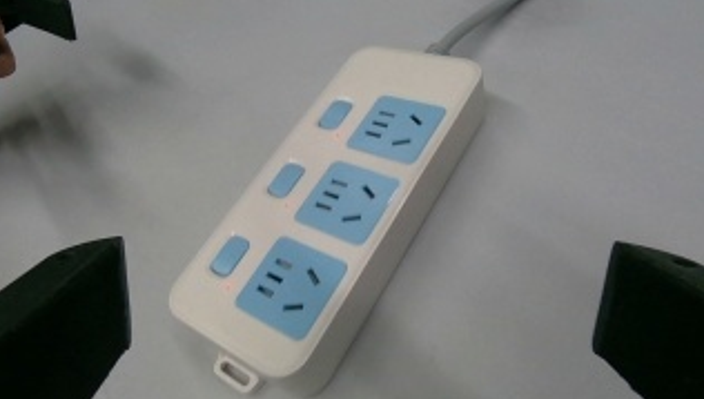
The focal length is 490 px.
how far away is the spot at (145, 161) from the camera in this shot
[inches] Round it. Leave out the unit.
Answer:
12
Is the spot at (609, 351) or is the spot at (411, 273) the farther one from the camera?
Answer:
spot at (411, 273)
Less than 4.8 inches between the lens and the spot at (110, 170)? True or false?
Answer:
false
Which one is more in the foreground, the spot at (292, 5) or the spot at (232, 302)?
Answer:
spot at (232, 302)
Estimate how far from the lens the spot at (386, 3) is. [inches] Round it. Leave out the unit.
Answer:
13
